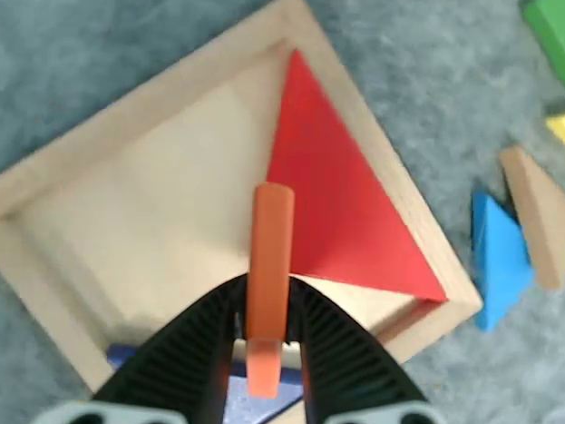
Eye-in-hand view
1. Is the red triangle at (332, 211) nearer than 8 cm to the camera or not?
no
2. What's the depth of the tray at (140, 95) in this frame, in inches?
Maybe 4.8 in.
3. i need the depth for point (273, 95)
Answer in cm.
Maybe 13.1 cm.
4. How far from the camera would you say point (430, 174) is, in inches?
Point (430, 174) sits about 5.6 in away.
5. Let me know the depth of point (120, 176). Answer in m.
Point (120, 176) sits about 0.129 m away.
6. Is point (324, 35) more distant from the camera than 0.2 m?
no
